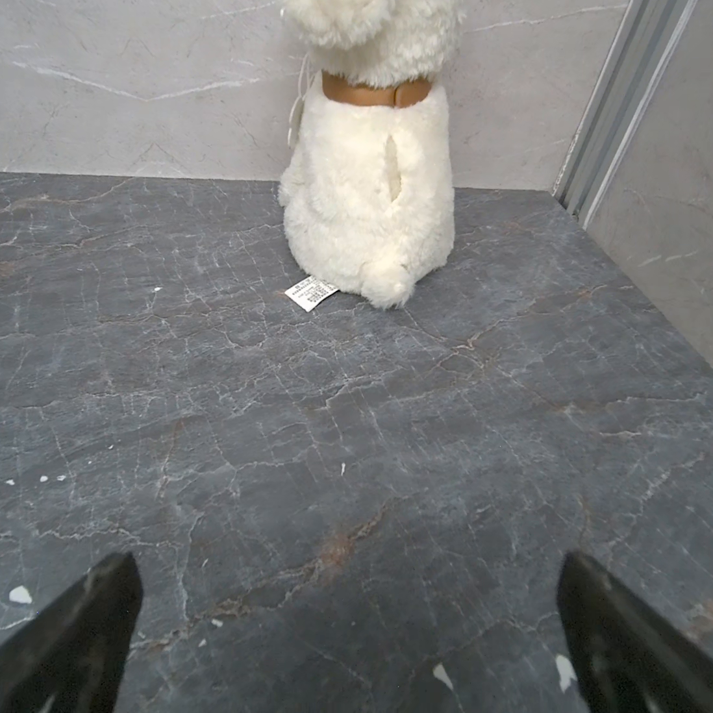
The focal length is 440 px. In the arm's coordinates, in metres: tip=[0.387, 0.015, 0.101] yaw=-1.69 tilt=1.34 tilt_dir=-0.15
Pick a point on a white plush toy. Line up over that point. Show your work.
White plush toy: at (369, 191)
Spot straight below the gripper: (330, 690)
Gap right in the image: about 0.008 m
Gap up in the image: about 0.206 m
Image right, in the arm's axes = (cos(yaw), sin(yaw)) = (cos(-1.69), sin(-1.69)) = (-0.119, -0.993)
Image up, in the arm's axes = (-sin(yaw), cos(yaw)) = (0.993, -0.119)
Move = gap right * image right + gap up * image up = 0.008 * (-0.119, -0.993) + 0.206 * (0.993, -0.119) = (0.204, -0.032) m
New position = tip + move = (0.387, 0.015) + (0.204, -0.032) = (0.591, -0.017) m
Distance to move = sqrt(0.204^2 + (-0.032)^2) = 0.206 m
Lined up already (within 0.02 m)? 0.206 >= 0.02, so no
